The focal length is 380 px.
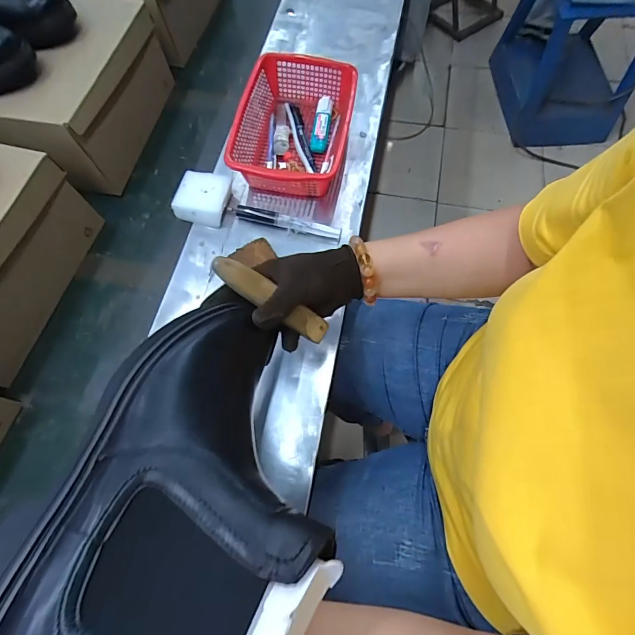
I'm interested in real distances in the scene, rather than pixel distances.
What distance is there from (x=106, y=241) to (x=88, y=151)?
4.76 inches

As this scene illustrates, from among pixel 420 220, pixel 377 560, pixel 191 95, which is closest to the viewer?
pixel 377 560

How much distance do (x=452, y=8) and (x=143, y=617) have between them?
2.556 m

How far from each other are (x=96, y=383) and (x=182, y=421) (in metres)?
0.292

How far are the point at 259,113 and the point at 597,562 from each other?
612 millimetres

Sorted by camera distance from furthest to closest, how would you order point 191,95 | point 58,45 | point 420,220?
1. point 420,220
2. point 191,95
3. point 58,45

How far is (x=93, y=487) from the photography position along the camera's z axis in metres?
0.231

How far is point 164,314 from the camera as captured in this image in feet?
1.565

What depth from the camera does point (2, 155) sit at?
0.444 meters

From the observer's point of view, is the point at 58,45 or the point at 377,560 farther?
the point at 58,45

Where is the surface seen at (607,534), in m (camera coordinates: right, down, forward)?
(0.131, 0.098, 0.174)

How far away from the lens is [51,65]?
19.28 inches

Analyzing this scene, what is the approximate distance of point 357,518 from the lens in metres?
0.427

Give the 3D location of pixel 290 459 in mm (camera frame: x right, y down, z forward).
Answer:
(-28, 152, 424)

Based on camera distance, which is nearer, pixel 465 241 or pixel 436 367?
pixel 465 241

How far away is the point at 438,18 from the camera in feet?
6.066

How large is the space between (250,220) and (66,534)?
39.3 cm

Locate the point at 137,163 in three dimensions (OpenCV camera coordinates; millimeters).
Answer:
(-275, -238, 585)

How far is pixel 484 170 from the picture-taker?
1487mm

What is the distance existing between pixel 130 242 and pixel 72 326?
0.137 meters

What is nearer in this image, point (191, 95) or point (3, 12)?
point (3, 12)

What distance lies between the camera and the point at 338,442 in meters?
1.157

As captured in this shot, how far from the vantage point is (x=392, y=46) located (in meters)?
0.648
